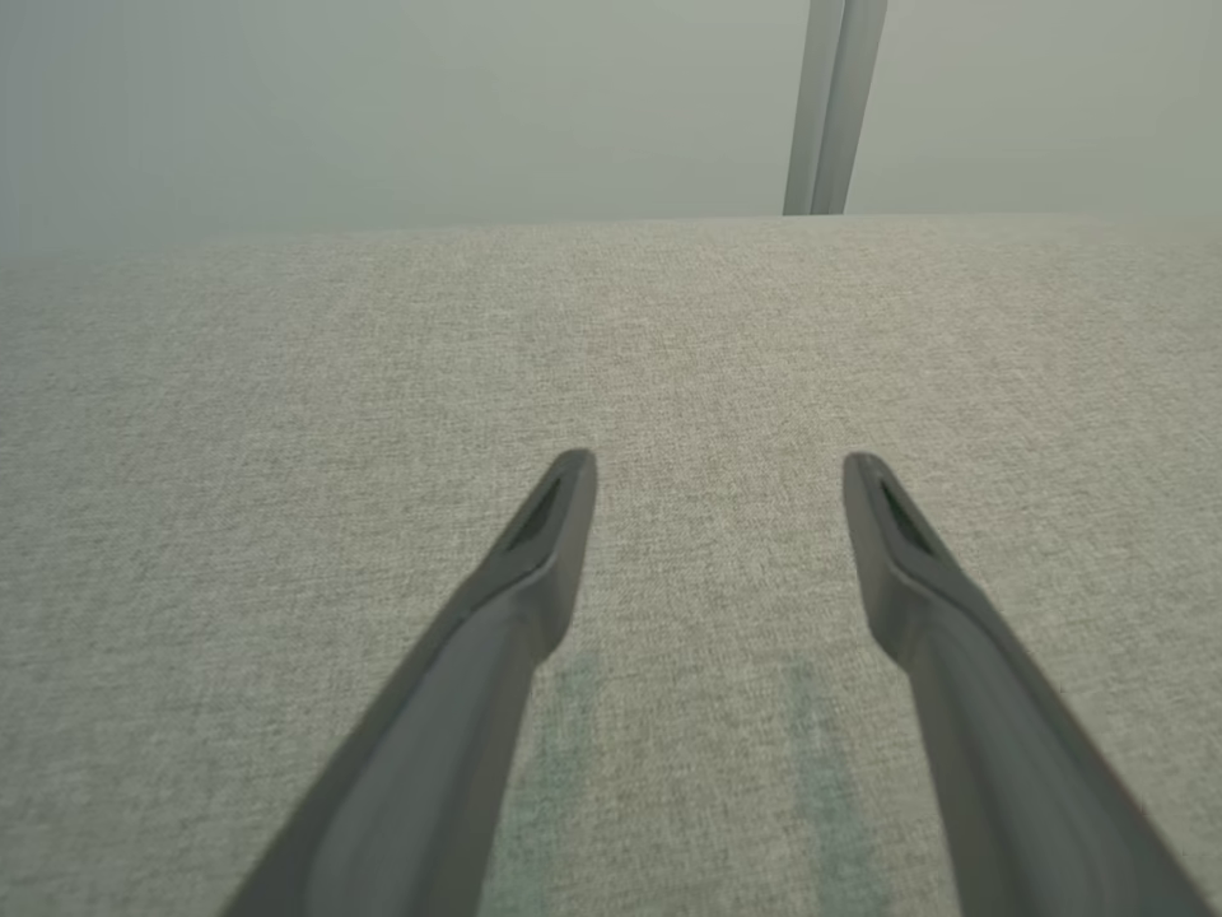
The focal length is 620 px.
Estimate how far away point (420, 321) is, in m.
0.231
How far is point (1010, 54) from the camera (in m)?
0.594
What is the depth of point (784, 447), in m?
0.185
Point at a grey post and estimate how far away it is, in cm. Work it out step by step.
Location: (829, 103)
Edge pixels: (797, 102), (864, 112)
Apparent size = sqrt((864 - 797)^2 + (112 - 102)^2) = 68 px
Physical size: about 6.9 cm
Distance from the camera = focal length * physical size / apparent size = 620 * 6.9 / 68 = 62.9 cm
